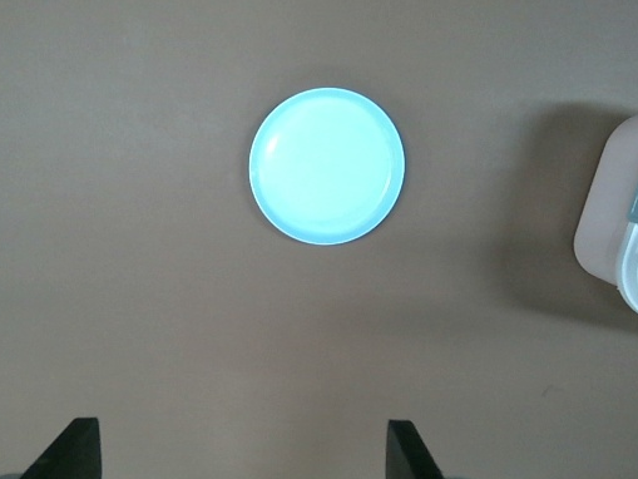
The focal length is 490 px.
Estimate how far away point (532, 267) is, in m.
0.607
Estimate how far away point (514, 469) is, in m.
0.658
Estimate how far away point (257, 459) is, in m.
0.680
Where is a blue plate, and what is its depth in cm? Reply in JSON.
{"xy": [326, 154], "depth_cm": 59.2}
